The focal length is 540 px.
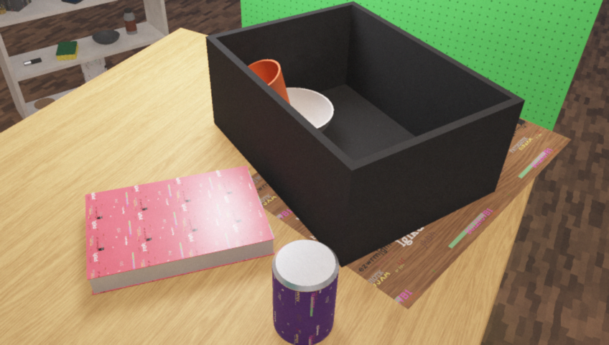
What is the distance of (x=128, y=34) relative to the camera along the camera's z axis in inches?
94.14

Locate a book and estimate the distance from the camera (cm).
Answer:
(174, 228), 73.6 cm

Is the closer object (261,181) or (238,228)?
(238,228)

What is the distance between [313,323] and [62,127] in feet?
2.040

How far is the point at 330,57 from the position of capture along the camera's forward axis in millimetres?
1037

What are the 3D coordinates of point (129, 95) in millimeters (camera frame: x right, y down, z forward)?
(-340, -149, 1051)

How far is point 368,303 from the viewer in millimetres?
687

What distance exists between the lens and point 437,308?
0.684m

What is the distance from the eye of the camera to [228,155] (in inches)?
36.00

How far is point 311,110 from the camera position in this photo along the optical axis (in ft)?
3.241

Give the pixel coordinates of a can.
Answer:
(304, 291)

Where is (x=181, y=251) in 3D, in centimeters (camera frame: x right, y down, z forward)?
(-16.1, 10.3, 70.6)

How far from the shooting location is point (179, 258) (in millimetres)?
696

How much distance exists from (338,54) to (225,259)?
1.645ft

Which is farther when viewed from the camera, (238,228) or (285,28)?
(285,28)

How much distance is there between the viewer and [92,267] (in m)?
0.682

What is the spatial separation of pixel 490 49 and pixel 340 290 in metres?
0.787

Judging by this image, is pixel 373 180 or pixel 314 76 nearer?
pixel 373 180

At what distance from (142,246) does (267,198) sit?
0.679 ft
